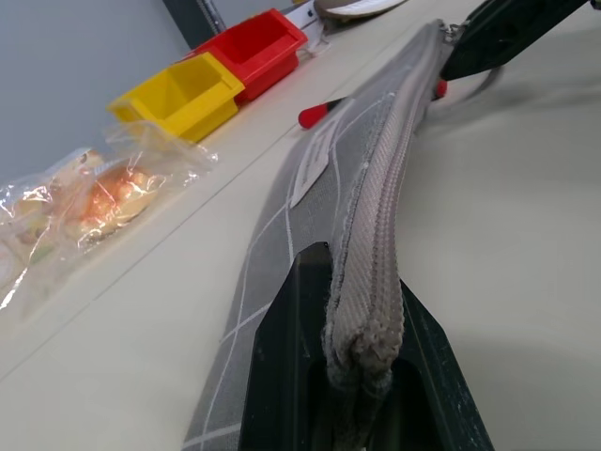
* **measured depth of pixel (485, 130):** 206 millimetres
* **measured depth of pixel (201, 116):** 439 millimetres
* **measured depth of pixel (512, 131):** 194 millimetres
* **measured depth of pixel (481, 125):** 211 millimetres
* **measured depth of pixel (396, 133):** 98 millimetres
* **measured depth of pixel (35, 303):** 316 millimetres
